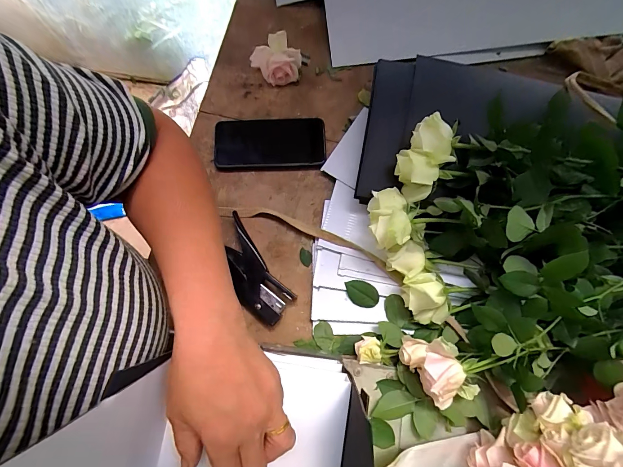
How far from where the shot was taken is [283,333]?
413 mm

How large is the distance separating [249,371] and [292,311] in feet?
0.60

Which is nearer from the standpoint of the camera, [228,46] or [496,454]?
[496,454]

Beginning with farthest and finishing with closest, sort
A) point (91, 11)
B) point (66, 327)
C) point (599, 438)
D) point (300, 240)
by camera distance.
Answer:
point (91, 11), point (300, 240), point (599, 438), point (66, 327)

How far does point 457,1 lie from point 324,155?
394mm

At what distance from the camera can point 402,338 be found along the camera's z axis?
1.275 ft

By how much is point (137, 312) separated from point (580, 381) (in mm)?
501

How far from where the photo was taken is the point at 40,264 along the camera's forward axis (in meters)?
0.18

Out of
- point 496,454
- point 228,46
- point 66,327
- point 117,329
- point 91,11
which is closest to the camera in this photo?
point 66,327

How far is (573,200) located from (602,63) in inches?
11.08

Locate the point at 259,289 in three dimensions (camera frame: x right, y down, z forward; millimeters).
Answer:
(-66, 71, 401)

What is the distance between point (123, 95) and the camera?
26.1 cm

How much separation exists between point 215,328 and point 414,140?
300mm

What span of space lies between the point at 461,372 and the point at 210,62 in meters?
1.45

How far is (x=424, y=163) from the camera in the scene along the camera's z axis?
14.05 inches

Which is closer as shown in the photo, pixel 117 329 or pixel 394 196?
pixel 117 329

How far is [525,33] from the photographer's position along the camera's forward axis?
2.040ft

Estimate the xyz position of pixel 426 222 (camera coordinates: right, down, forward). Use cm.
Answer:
(13.3, -1.3, 36.4)

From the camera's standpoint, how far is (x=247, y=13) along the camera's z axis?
1.848 feet

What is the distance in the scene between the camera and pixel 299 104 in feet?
1.61

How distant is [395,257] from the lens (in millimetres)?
385

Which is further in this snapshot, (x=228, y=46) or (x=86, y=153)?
(x=228, y=46)

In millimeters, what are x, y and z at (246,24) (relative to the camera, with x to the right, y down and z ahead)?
(-109, -350, 526)
